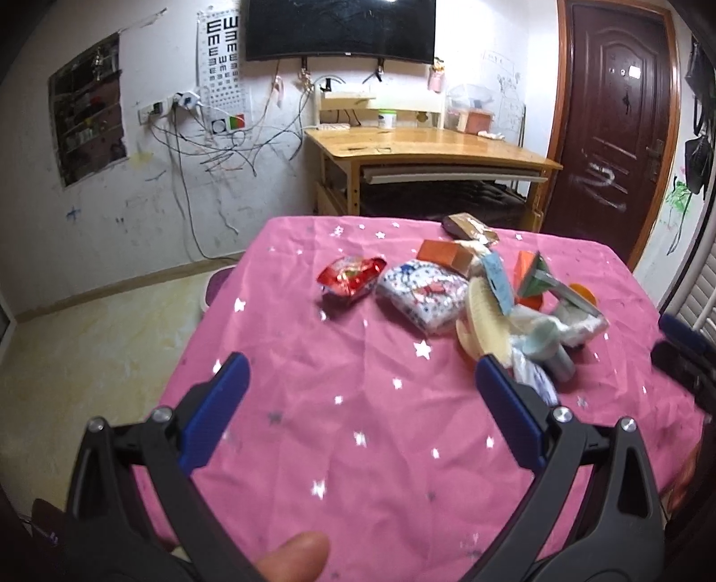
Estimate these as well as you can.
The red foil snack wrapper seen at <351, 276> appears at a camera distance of 24 cm.
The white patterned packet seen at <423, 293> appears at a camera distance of 22 cm.
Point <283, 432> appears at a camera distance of 15 cm.
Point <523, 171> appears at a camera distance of 101 cm.
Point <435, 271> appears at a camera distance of 24 cm.
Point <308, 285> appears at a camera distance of 26 cm.
